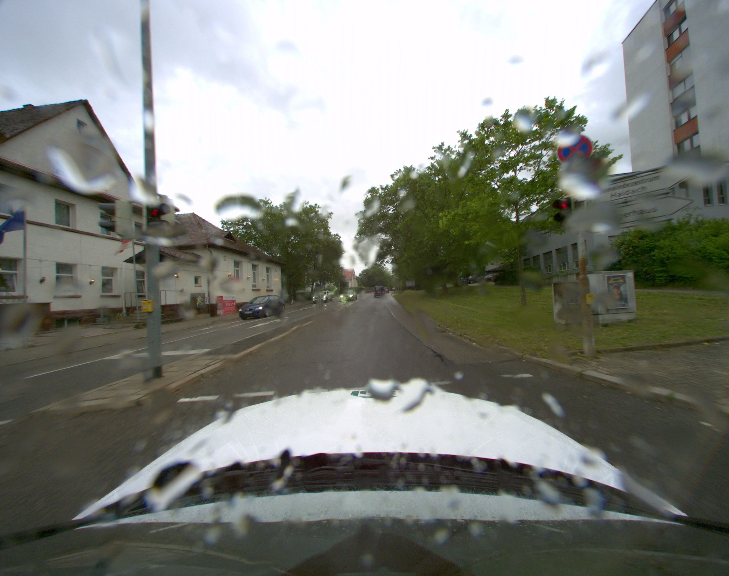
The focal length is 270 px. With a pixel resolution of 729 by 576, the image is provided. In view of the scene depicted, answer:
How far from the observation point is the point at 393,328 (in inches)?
397

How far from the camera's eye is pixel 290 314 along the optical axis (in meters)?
18.7

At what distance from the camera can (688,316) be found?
23.4 ft

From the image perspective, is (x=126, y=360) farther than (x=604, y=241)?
No

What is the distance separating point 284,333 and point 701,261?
19853mm

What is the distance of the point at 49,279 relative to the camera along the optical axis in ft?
48.2

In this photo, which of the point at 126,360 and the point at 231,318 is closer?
the point at 126,360

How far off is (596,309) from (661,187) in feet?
12.3

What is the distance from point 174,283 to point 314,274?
2651 centimetres

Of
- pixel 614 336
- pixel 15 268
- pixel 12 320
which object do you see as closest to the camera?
pixel 614 336

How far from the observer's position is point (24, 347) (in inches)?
392

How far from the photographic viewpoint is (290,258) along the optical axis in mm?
40012

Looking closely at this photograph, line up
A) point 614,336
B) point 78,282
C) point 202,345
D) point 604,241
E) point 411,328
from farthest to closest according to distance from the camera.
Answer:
point 604,241, point 78,282, point 411,328, point 202,345, point 614,336

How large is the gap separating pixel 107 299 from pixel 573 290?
80.7 feet

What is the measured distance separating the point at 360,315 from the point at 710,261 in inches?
683

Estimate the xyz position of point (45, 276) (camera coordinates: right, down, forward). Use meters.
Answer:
(-17.26, -0.54, 14.55)

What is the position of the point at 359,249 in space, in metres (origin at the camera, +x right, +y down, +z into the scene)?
(-1.07, -3.92, 29.69)

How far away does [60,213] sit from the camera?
15.7 m

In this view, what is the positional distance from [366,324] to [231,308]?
48.8ft

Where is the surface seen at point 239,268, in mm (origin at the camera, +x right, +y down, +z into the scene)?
(-11740, -1616, 24538)

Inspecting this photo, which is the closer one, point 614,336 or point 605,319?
point 614,336

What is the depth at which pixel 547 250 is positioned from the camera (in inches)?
1178

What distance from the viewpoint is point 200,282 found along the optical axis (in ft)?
64.9
